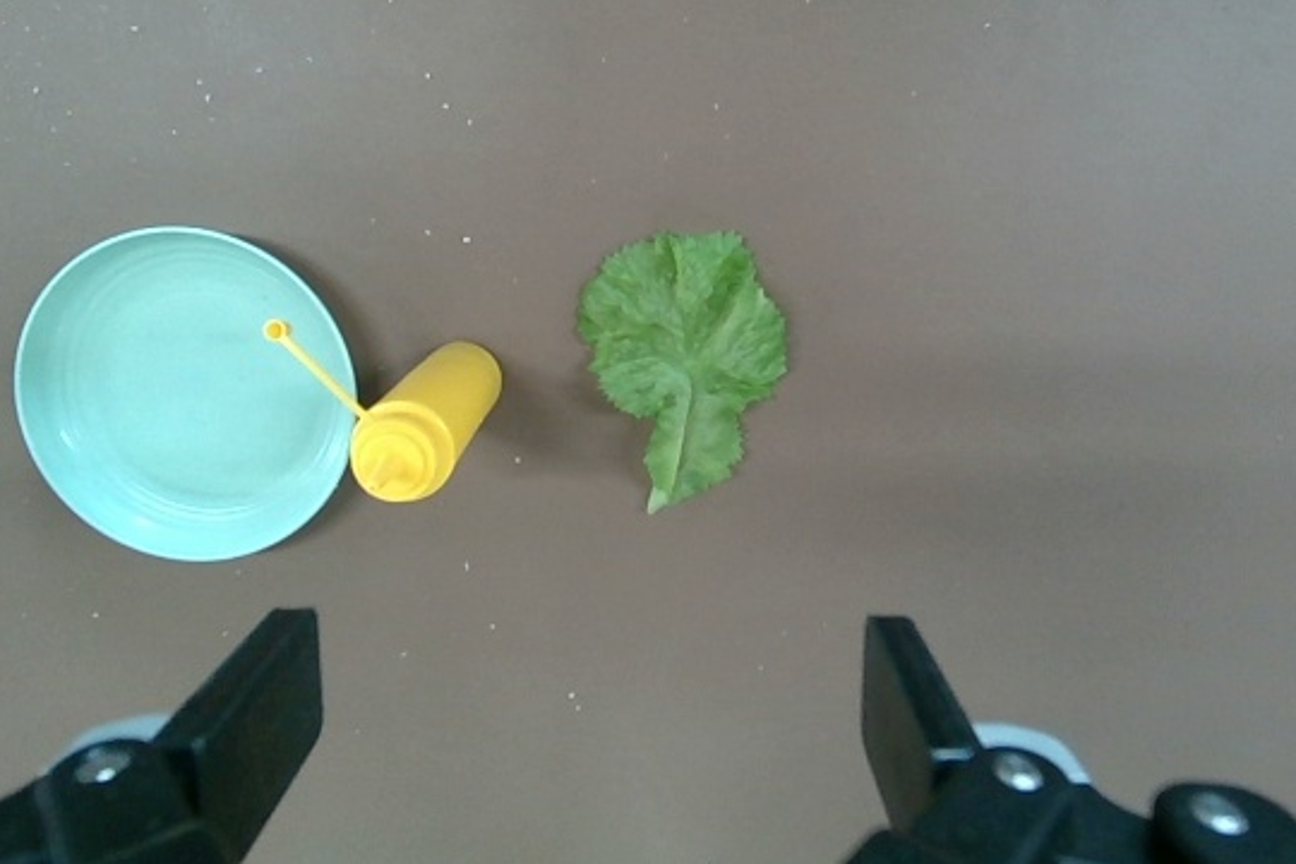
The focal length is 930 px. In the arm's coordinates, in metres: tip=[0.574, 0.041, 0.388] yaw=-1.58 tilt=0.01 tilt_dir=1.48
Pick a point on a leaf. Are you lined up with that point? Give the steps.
Leaf: at (685, 332)
Spot straight below the gripper: (644, 327)
Gap right in the image ≈ 0.023 m
Gap up in the image ≈ -0.004 m
Image right, in the arm's axes = (cos(yaw), sin(yaw)) = (cos(-1.58), sin(-1.58)) = (-0.009, -1.000)
Image up, in the arm's axes = (-sin(yaw), cos(yaw)) = (1.000, -0.009)
Move = gap right * image right + gap up * image up = 0.023 * (-0.009, -1.000) + (-0.004) * (1.000, -0.009) = (-0.004, -0.023) m
Target = tip + move = (0.574, 0.041) + (-0.004, -0.023) = (0.570, 0.018) m
Distance to move = sqrt((-0.004)^2 + (-0.023)^2) = 0.023 m
Lined up (within 0.02 m)? 0.023 >= 0.02, so no
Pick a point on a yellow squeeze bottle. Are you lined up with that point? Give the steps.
Yellow squeeze bottle: at (411, 438)
Spot straight below the gripper: (644, 327)
Gap right in the image ≈ -0.100 m
Gap up in the image ≈ -0.027 m
Image right, in the arm's axes = (cos(yaw), sin(yaw)) = (cos(-1.58), sin(-1.58)) = (-0.009, -1.000)
Image up, in the arm's axes = (-sin(yaw), cos(yaw)) = (1.000, -0.009)
Move = gap right * image right + gap up * image up = -0.100 * (-0.009, -1.000) + (-0.027) * (1.000, -0.009) = (-0.026, 0.100) m
Target = tip + move = (0.574, 0.041) + (-0.026, 0.100) = (0.548, 0.141) m
Distance to move = sqrt((-0.026)^2 + 0.100^2) = 0.103 m
Lined up (within 0.02 m)? 0.103 >= 0.02, so no
